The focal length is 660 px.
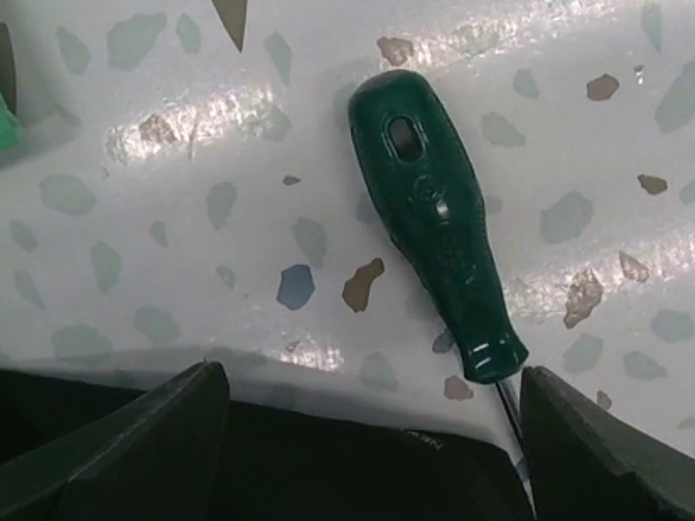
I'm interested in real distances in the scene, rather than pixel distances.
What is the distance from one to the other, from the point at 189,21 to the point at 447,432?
15.8 centimetres

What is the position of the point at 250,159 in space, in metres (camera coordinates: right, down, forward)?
(-0.030, -0.032, 0.213)

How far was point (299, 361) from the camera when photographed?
22.5 centimetres

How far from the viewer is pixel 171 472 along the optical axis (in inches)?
4.49

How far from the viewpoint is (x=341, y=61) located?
205 millimetres

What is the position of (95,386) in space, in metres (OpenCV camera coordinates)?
(-0.082, 0.042, 0.223)

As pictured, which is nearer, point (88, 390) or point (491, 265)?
point (491, 265)

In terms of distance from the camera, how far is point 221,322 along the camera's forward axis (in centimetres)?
22.4

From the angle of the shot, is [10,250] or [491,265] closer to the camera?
[491,265]

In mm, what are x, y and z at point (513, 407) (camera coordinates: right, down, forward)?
(57, 51, 222)

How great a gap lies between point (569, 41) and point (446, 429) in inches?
5.30

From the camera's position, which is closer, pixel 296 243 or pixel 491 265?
pixel 491 265

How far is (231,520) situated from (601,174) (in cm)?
16.0

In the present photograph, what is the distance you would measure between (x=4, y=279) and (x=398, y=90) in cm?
14.4

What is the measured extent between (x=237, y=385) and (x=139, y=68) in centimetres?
10.7

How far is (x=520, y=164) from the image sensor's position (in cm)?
20.7

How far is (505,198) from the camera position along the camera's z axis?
0.210 meters

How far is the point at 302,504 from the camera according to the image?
205 millimetres

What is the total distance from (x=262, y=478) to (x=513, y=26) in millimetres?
159

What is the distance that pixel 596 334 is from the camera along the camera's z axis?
21.7 centimetres

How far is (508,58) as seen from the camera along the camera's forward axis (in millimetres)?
201
